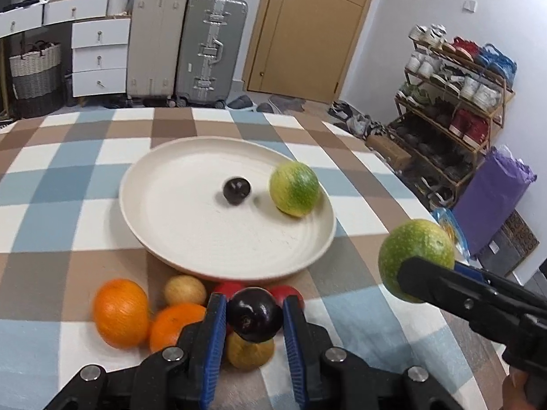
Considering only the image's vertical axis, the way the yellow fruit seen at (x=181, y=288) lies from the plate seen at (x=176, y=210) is down.
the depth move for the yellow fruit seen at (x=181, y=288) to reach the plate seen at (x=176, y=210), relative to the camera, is farther
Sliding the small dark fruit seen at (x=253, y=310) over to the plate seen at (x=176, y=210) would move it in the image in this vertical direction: up.
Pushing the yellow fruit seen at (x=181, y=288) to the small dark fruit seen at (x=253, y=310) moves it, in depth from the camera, closer
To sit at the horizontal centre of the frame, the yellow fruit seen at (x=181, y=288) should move right.
